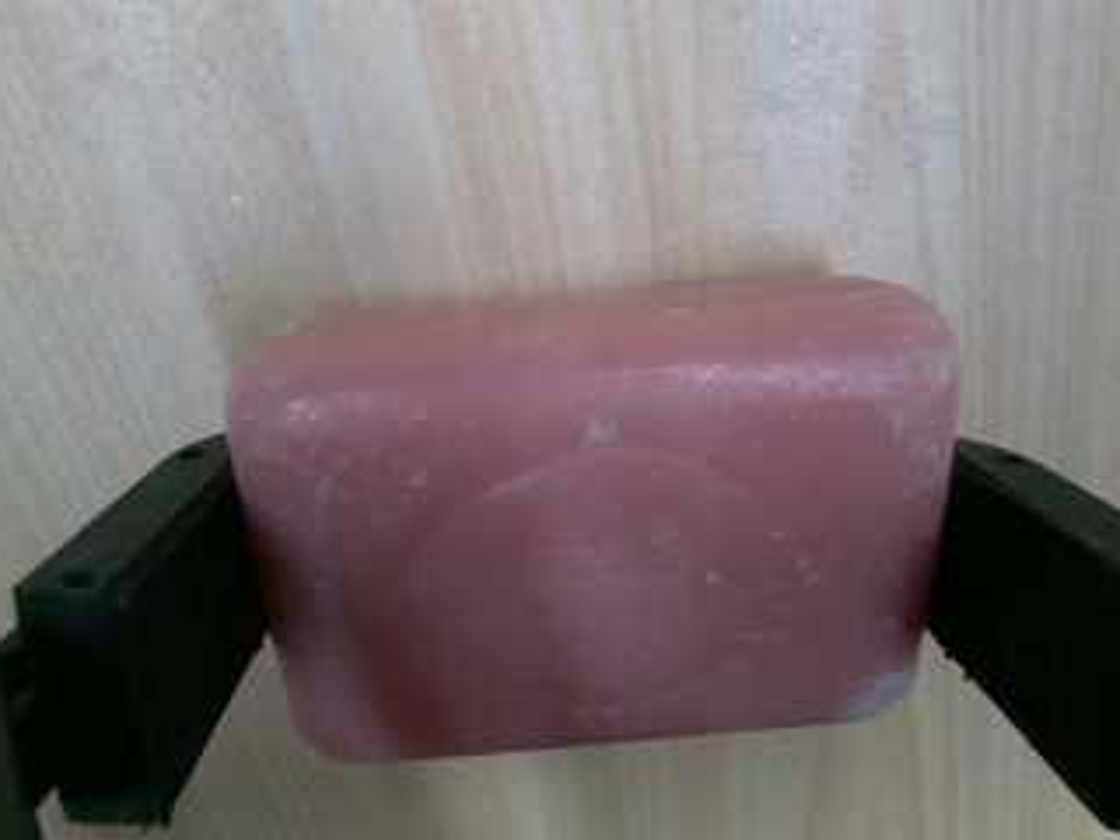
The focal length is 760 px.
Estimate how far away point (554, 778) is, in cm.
13.0
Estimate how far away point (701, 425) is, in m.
0.07
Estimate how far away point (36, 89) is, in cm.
8.8
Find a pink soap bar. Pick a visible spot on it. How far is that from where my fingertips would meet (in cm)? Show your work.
Where the fingertips would meet: pixel (583, 463), depth ≈ 11.2 cm
Pink soap bar: pixel (593, 498), depth ≈ 7.0 cm
Ahead = object depth - fingertip depth = 7.0 - 11.2 = -4.2 cm
Right of the fingertips ≈ -0.2 cm
Down from the fingertips ≈ 0.1 cm
Straight-line distance = sqrt(ahead^2 + right^2 + down^2) = sqrt((-4.2)^2 + (-0.2)^2 + 0.1^2) = 4.2 cm
